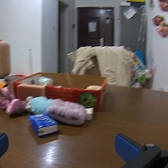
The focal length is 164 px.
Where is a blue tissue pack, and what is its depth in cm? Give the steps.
Pixel: (43, 124)
Opposite edges: (31, 127), (55, 120)
Apparent size = √((55 - 31)² + (127 - 120)²) = 25 px
True size ≈ 6.1 cm
Distance = focal length × true size / apparent size = 164 × 6.1 / 25 = 40.0 cm
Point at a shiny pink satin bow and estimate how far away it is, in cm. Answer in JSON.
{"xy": [11, 103], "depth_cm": 47.3}
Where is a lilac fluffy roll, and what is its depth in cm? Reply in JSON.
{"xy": [66, 111], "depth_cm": 41.9}
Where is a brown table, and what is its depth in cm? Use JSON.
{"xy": [83, 148], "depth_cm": 33.1}
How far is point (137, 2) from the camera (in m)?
2.57
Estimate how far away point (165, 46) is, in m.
1.32
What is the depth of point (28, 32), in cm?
303.6
